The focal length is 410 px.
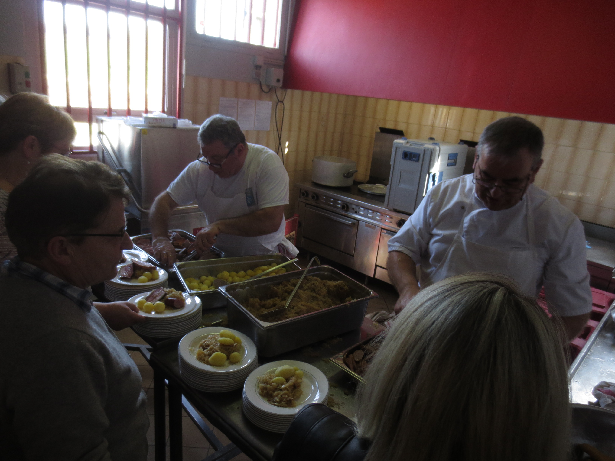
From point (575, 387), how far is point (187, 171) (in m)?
2.59

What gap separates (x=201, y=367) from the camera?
1.39 m

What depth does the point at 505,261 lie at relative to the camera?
6.31 ft

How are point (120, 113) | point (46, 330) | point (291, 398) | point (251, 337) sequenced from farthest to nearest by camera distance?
point (120, 113)
point (251, 337)
point (291, 398)
point (46, 330)

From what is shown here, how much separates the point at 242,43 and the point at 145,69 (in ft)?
3.59

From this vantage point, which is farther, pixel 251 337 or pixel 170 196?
pixel 170 196

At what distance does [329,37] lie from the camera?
13.0 feet

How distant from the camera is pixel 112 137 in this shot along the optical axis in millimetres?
3596

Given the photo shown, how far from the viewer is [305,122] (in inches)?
209

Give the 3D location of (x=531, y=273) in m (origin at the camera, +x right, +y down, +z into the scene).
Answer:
(1.04, 0.20, 1.89)

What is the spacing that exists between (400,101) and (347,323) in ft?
12.5

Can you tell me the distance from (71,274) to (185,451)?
185 cm

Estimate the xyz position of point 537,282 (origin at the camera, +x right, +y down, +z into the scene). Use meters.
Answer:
(1.09, 0.25, 1.93)

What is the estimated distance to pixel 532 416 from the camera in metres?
0.67

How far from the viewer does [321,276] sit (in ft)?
6.76

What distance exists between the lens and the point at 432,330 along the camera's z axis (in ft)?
2.37

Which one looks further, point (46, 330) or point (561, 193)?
point (561, 193)

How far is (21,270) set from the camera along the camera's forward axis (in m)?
1.07

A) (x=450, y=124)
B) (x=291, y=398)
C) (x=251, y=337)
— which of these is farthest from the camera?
(x=450, y=124)

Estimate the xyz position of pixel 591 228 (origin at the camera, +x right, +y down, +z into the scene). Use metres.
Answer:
(2.80, -0.02, 4.01)

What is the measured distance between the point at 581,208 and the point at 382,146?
2291mm

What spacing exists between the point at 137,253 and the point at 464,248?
1.78 metres

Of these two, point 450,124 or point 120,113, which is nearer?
point 120,113
